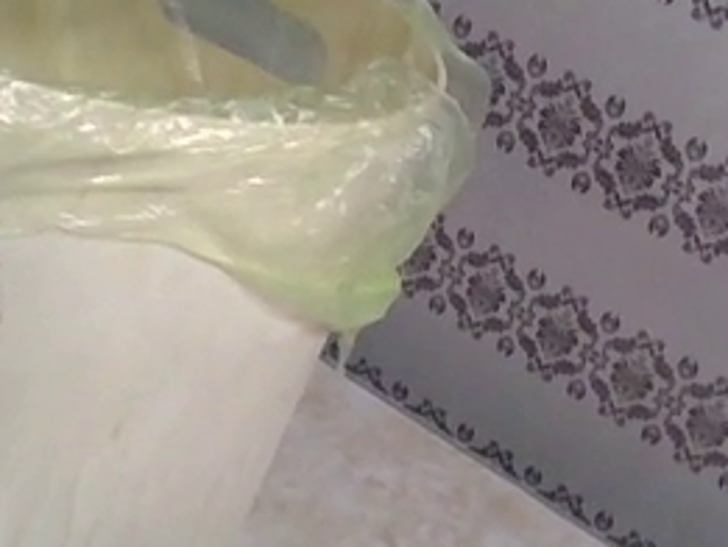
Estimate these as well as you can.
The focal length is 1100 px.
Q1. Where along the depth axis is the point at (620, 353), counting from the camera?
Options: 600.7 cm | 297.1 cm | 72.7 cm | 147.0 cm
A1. 72.7 cm

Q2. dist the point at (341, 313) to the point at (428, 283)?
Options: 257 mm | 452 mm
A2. 452 mm

